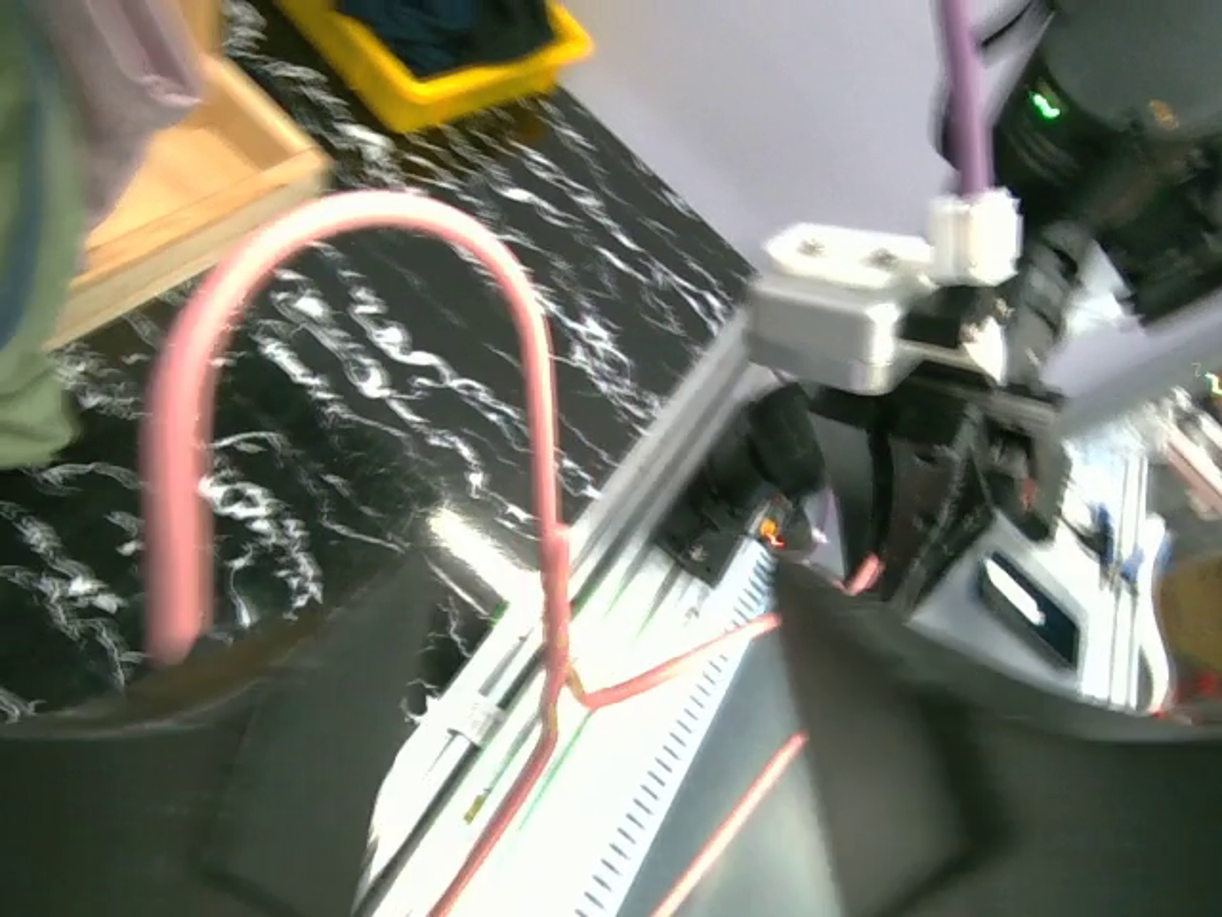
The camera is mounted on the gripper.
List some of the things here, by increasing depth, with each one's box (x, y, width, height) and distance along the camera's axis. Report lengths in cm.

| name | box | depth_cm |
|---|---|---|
| dark blue cloth | [0, 27, 57, 319] | 28.8 |
| mauve cloth | [29, 0, 175, 229] | 30.7 |
| green cloth | [0, 2, 86, 466] | 36.9 |
| wooden box | [48, 0, 280, 348] | 55.1 |
| yellow plastic basket | [275, 0, 319, 132] | 61.9 |

